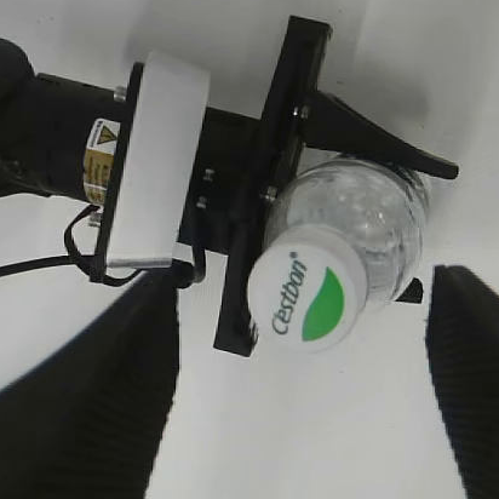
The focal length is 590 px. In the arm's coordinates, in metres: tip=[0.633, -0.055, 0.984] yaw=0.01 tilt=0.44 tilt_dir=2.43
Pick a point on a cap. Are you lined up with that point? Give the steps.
Cap: at (308, 299)
Spot straight below the gripper: (336, 277)
Offset right in the picture ≈ -0.007 m
Offset up in the picture ≈ -0.006 m
Picture right, in the arm's axes = (cos(yaw), sin(yaw)) = (cos(0.01), sin(0.01)) = (1.000, 0.010)
Picture up, in the arm's axes = (-sin(yaw), cos(yaw)) = (-0.010, 1.000)
Move = offset right · picture right + offset up · picture up = -0.007 · (1.000, 0.010) + (-0.006) · (-0.010, 1.000) = (-0.007, -0.006) m
New position = tip + move = (0.633, -0.055) + (-0.007, -0.006) = (0.626, -0.061) m
Length of the move = √((-0.007)² + (-0.006)²) = 0.009 m
Lined up (within 0.02 m)? 0.009 < 0.02, so yes
